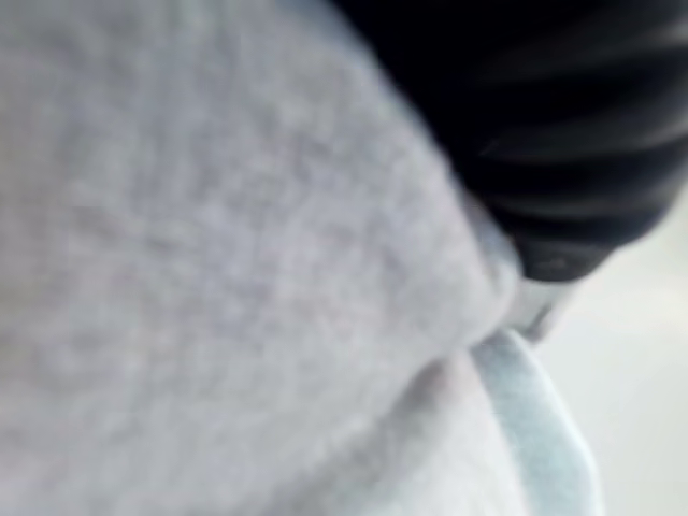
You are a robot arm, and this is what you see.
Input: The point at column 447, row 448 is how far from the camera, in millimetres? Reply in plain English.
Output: 73 millimetres.
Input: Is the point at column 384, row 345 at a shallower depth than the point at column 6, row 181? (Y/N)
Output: N
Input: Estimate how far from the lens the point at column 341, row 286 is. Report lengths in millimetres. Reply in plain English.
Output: I'd estimate 61 millimetres.
